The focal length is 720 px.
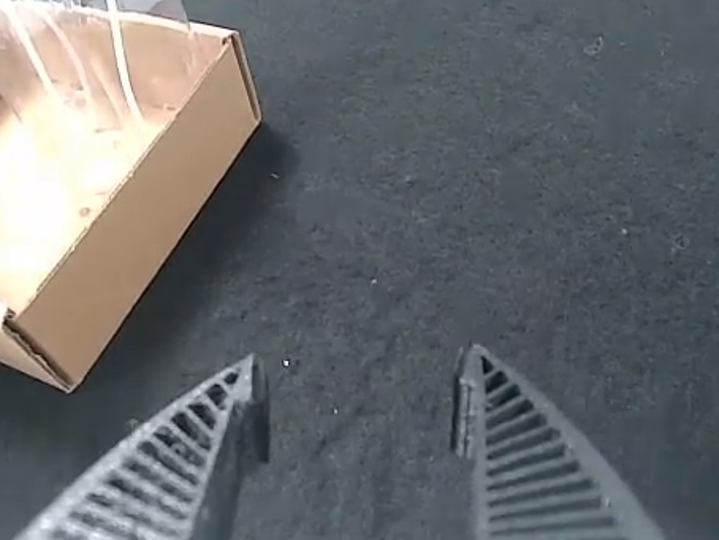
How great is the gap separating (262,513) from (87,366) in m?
0.085

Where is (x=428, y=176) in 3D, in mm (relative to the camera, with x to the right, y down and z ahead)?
(27, -37, 285)

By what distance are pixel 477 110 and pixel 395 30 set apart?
0.066 m

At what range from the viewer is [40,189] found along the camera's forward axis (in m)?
0.308

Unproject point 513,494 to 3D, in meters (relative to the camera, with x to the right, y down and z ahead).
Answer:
(0.021, 0.030, 0.098)

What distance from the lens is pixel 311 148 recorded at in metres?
0.302

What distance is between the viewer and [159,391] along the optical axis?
244mm

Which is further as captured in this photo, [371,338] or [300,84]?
[300,84]

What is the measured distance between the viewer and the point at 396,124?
0.304m

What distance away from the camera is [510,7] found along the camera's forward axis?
33.6 cm

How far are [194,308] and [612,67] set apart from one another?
0.199 meters

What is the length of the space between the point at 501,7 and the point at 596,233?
13.4 centimetres

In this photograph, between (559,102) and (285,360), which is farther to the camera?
(559,102)

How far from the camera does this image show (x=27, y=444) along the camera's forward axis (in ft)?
0.790

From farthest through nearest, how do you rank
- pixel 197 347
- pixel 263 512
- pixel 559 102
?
pixel 559 102 > pixel 197 347 > pixel 263 512

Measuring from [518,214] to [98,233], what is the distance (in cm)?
15.1

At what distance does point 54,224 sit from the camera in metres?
0.295

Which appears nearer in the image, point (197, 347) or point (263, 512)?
point (263, 512)

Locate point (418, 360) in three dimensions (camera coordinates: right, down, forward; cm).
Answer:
(2.0, 3.0, 24.1)

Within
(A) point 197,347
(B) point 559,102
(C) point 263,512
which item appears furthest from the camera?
(B) point 559,102

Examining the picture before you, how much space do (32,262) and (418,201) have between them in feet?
0.517

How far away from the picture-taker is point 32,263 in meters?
0.285

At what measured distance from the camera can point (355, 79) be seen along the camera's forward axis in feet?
1.057
